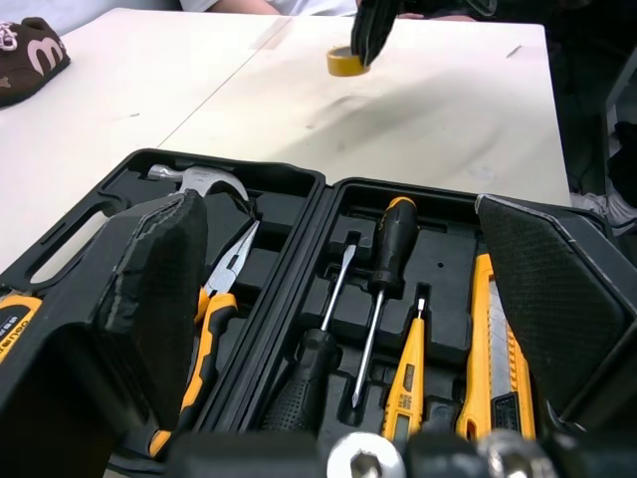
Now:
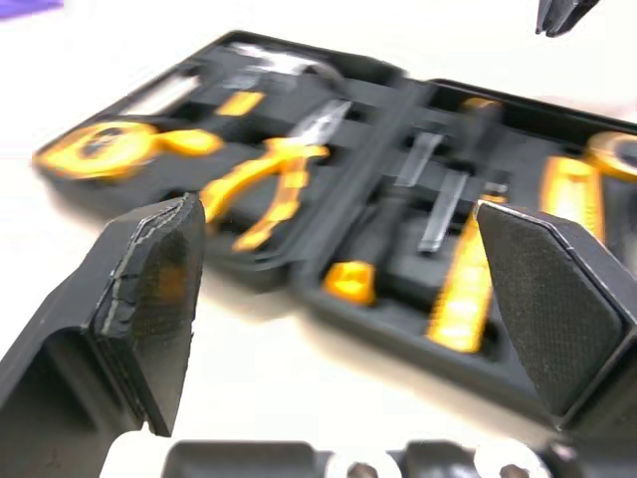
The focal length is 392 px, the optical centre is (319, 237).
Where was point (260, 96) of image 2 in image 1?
hidden
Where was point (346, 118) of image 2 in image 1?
[253, 245]
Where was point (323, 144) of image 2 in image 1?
[229, 288]
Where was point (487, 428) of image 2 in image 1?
out of view
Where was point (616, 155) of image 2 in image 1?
hidden
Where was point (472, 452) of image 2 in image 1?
on the gripper
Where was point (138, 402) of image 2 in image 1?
on the gripper
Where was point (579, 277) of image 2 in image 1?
on the gripper
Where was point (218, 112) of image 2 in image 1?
hidden
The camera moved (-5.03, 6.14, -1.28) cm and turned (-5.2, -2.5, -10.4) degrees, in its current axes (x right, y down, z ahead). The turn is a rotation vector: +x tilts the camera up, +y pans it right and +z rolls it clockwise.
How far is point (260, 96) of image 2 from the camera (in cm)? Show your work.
Same point in image 1: hidden, so can't triangulate
Estimated depth ≈ 29.7 cm
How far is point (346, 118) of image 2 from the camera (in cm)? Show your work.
Same point in image 1: (253, 245)
Lens distortion: small
With the camera's turn undone = (253, 245) rotated by (5.2, 2.5, 10.4) degrees = (273, 199)
Parallax in y = 199 - 118 = 81 px
Pixels from centre = 199 - 237 = -38 px
Depth = (focal length · move down - pixels from centre · move ahead) / parallax = (392 · 6.14 - (-38) · (-1.28)) / 81 = (2406.88 - 48.64) / 81 = 2358.24 / 81 = 29.1 cm
